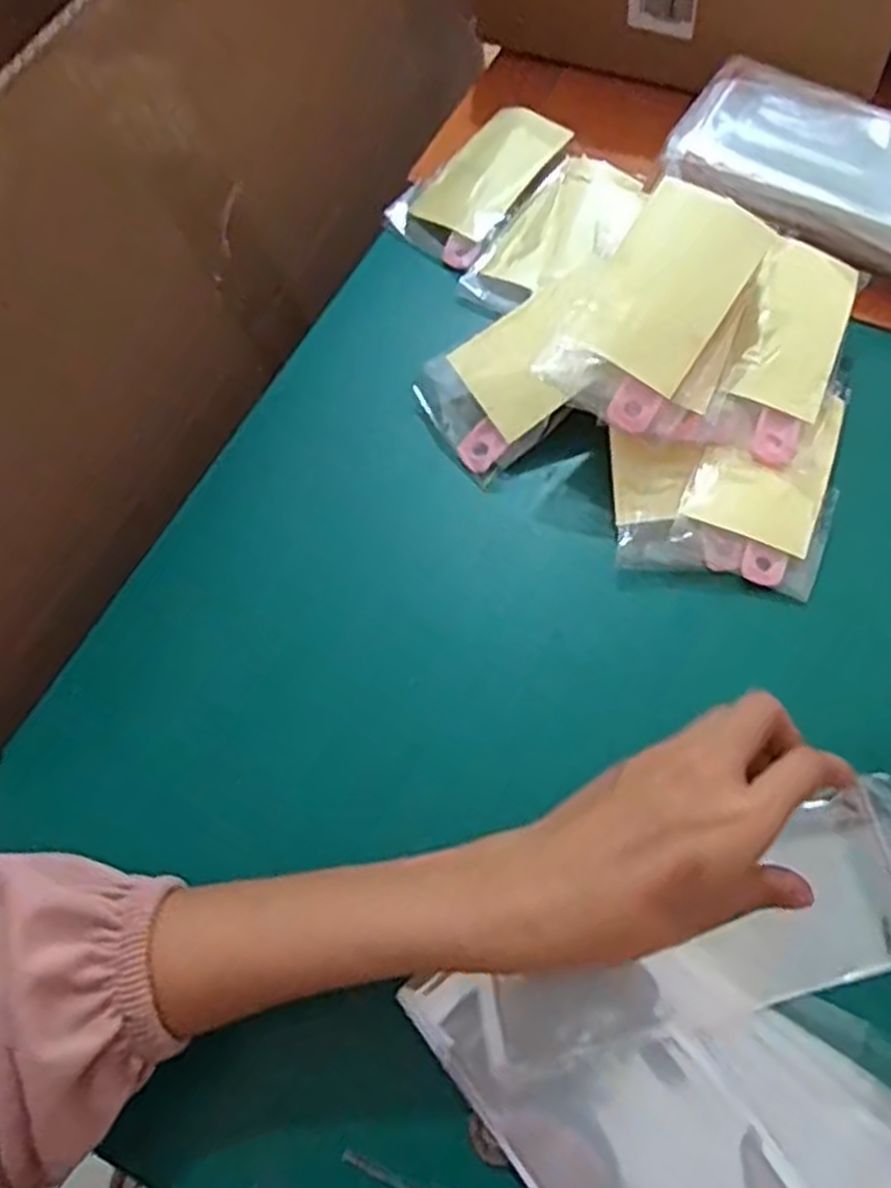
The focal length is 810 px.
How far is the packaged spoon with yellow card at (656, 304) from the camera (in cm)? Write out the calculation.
Edge pixels: (724, 197), (586, 409)
True span ≈ 11.5 cm
Span in the image = √((724 - 586)² + (409 - 197)²) = 253 px
Distance = focal length · true span / span in the image = 810 · 11.5 / 253 = 36.8 cm
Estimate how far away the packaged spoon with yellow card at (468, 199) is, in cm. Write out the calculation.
Edge pixels: (534, 112), (418, 248)
True span ≈ 10.5 cm
Span in the image = √((534 - 418)² + (248 - 112)²) = 179 px
Distance = focal length · true span / span in the image = 810 · 10.5 / 179 = 47.5 cm
